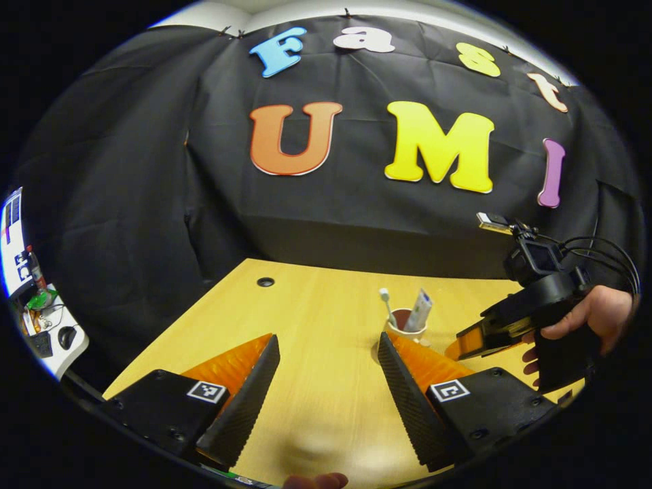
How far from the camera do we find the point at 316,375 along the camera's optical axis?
30.9cm

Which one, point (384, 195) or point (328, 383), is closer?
point (328, 383)

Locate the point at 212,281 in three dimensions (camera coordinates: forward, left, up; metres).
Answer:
(0.814, 0.479, -0.172)

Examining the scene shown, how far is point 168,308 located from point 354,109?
0.996 m

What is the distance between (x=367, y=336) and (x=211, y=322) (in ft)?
1.118

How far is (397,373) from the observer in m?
0.092

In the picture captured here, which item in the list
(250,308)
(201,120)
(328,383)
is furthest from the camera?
(201,120)

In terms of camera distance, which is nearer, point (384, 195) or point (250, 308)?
point (250, 308)

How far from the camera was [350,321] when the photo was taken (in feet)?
1.513

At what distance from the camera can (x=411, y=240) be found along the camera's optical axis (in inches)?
25.05

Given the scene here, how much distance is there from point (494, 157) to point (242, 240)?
0.911 m

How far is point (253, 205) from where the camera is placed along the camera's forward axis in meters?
0.669

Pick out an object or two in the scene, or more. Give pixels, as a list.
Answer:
- toothpaste tube [420, 309]
- white table [53, 333]
- toothbrush [386, 298]

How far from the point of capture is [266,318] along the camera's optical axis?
17.69 inches

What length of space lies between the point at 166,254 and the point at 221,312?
38.9cm

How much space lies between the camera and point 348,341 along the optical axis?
15.74 inches

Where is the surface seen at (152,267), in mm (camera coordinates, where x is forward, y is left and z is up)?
(567, 597, -85)

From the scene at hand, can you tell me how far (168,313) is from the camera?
0.636 m
